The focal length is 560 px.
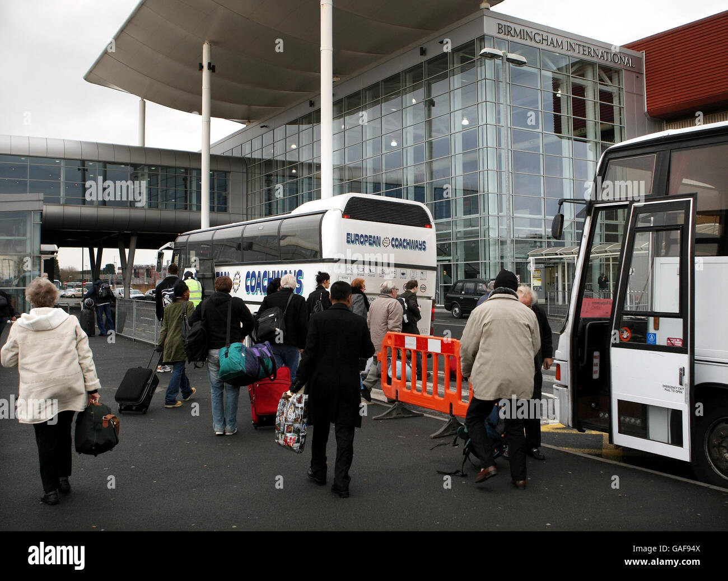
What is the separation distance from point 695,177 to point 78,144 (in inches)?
1650

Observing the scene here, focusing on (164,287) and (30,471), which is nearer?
(30,471)

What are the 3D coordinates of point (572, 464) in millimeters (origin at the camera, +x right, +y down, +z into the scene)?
(2132, 1777, 5770)

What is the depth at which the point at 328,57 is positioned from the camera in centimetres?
2378

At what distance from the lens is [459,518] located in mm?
4352

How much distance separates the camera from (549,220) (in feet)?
96.2

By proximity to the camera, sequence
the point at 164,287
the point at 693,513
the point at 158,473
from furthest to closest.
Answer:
the point at 164,287 → the point at 158,473 → the point at 693,513

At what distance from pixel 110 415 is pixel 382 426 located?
3545 mm

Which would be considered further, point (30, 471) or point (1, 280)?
point (1, 280)

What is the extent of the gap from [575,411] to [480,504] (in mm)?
1877

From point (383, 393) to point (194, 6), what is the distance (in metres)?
26.3

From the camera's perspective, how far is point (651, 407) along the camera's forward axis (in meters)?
5.23

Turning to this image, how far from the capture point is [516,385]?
16.4 ft

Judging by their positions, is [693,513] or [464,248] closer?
[693,513]

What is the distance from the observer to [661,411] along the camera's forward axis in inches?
203

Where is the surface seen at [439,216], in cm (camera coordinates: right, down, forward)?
(404, -395, 3031)

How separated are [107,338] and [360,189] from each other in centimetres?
2141

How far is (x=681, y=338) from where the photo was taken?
5.01 metres

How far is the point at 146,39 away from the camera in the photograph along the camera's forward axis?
31969mm

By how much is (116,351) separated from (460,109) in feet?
70.3

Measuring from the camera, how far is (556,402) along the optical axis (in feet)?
20.1

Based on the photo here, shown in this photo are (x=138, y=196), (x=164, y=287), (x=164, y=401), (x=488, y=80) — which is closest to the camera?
(x=164, y=401)

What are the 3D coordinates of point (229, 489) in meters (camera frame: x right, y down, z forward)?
(-1.19, 1.76, 4.98)
